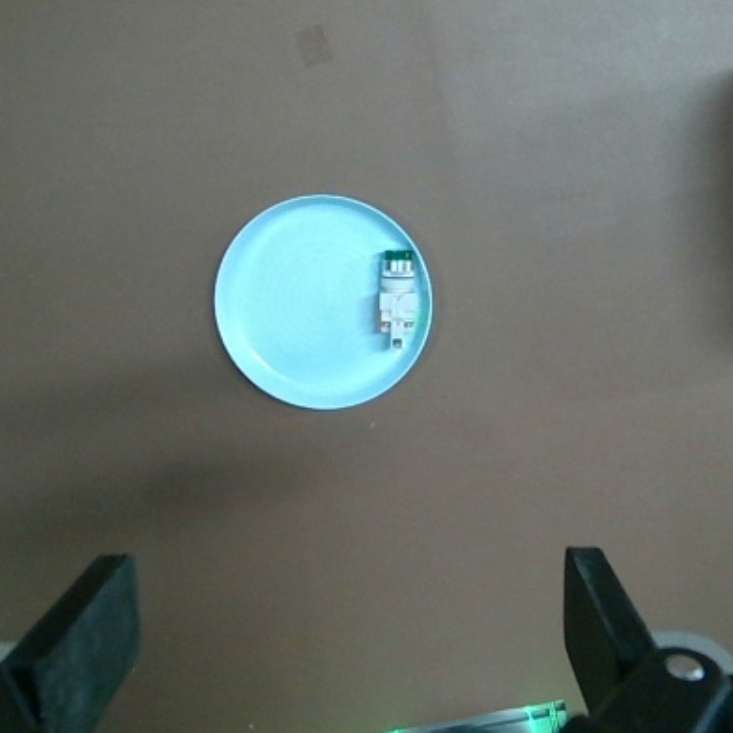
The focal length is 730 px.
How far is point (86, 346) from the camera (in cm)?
63.6
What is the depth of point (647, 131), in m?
0.609
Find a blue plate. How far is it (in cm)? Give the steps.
Pixel: (296, 281)
Opposite edges: (215, 301), (431, 301)
Span in the image = 431 − 215 = 216 px
Real span ≈ 18.4 cm
Distance = focal length × real span ÷ span in the image = 730 × 18.4 ÷ 216 = 62.2 cm
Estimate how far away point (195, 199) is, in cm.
61.7
